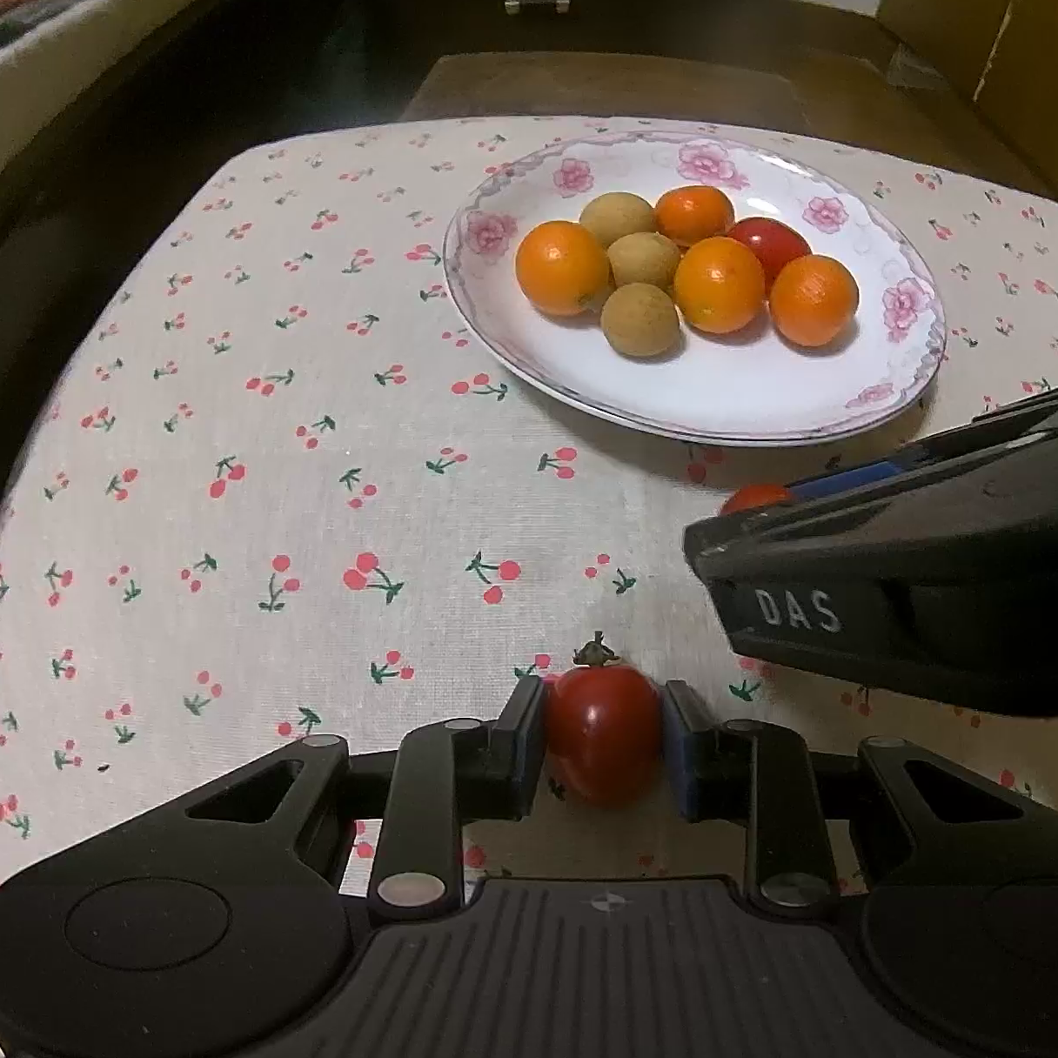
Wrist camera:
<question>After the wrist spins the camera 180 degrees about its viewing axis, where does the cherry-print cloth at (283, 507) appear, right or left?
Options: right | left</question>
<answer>right</answer>
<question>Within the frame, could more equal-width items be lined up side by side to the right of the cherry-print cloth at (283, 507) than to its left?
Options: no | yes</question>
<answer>yes</answer>
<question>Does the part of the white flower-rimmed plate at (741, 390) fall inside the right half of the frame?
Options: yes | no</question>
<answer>yes</answer>
